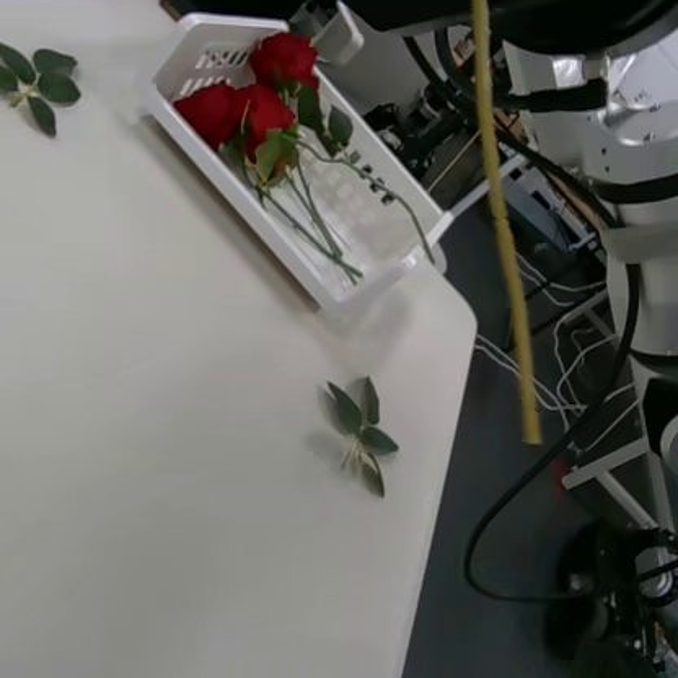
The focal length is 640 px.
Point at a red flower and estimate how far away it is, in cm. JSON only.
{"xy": [282, 59], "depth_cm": 81.5}
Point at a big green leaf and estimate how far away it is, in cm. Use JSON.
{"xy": [57, 88], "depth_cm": 65.5}
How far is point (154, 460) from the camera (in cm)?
48.0
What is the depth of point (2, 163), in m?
0.551
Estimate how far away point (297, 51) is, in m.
0.819
